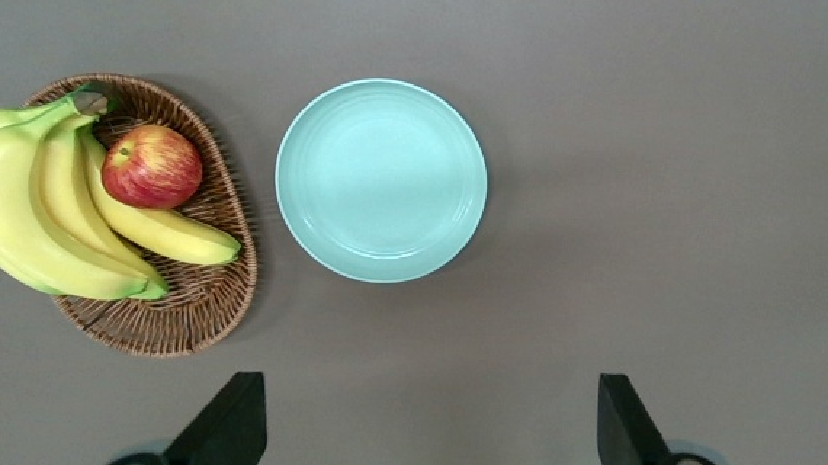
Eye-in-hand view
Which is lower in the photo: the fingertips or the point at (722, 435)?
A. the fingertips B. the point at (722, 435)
B
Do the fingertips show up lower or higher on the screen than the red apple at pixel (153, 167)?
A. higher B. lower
B
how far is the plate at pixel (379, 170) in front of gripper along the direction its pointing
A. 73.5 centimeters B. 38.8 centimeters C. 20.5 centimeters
B
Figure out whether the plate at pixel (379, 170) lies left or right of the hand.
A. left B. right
A
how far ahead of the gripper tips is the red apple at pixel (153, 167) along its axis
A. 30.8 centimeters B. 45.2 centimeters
A
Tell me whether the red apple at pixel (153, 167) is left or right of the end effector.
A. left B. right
A
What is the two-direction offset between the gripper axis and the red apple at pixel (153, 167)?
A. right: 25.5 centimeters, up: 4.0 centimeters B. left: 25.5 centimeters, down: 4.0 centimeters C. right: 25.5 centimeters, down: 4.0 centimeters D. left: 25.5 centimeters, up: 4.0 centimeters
D
